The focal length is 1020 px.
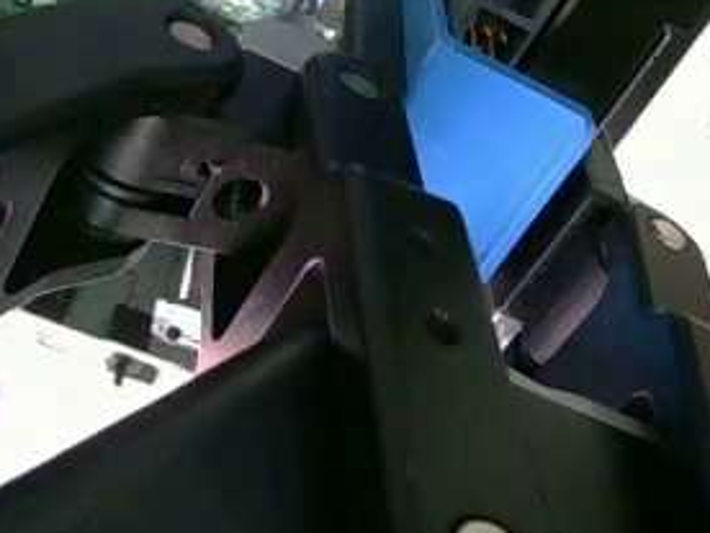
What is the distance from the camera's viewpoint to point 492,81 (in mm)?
127

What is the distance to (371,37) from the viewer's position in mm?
132

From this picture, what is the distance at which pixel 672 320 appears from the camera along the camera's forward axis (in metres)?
0.105

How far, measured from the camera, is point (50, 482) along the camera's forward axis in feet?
0.220

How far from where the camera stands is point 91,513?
2.58 inches

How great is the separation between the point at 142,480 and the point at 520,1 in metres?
0.092

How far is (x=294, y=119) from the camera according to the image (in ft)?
0.376

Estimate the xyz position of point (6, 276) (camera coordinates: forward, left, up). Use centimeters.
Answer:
(9.9, 3.3, -0.1)

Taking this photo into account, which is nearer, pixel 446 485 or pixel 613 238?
pixel 446 485

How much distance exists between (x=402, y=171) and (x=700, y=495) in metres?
0.042

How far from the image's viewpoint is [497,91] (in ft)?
0.419

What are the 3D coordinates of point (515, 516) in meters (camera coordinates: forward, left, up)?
(0.072, -0.011, -0.017)

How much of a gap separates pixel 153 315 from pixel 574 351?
280 mm

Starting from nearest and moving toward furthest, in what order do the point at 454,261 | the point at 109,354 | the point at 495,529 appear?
the point at 495,529, the point at 454,261, the point at 109,354

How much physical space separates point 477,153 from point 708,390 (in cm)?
4.9

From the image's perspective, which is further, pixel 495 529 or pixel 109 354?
pixel 109 354

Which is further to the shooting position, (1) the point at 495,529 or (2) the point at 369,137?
(2) the point at 369,137

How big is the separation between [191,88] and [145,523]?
0.050 metres

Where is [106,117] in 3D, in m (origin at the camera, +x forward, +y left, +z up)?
(0.097, 0.024, 0.014)

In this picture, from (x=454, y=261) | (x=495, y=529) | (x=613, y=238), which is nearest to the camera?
(x=495, y=529)

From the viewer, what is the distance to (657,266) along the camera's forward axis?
118mm

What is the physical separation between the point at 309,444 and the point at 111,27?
0.163 feet

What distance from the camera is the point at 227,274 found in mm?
113
